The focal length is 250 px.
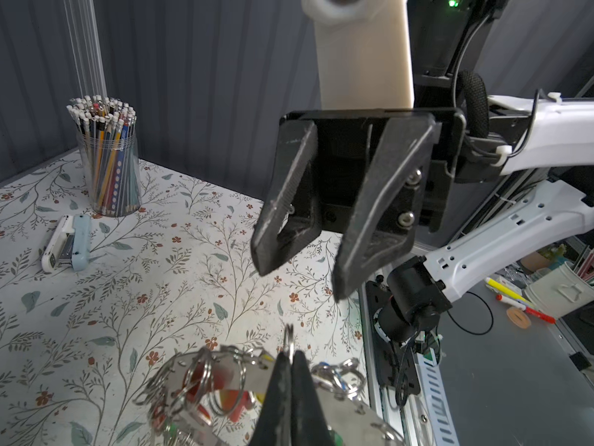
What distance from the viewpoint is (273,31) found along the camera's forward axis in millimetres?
494

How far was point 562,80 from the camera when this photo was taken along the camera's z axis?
49.7 cm

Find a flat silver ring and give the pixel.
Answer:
[208,367]

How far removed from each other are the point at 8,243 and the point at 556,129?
2.318 ft

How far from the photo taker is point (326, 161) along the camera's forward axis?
15.3 centimetres

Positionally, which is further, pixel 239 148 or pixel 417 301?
pixel 239 148

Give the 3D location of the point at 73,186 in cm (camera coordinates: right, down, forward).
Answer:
(-45.4, -6.9, 49.2)

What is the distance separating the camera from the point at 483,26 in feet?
0.57

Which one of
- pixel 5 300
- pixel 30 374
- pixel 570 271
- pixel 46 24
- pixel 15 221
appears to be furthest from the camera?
pixel 570 271

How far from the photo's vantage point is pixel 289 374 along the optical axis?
0.08m

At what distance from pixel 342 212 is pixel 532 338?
28.37 inches

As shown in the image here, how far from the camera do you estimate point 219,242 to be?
1.667 feet

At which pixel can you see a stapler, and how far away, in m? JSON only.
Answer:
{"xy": [67, 244], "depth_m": 0.378}

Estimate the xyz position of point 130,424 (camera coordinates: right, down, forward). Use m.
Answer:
(-0.188, 0.211, 0.274)

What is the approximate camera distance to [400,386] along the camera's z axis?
392mm

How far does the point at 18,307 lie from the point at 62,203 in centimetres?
20.8

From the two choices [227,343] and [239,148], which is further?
[239,148]

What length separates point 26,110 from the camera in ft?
1.55

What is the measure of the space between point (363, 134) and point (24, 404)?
1.366 feet
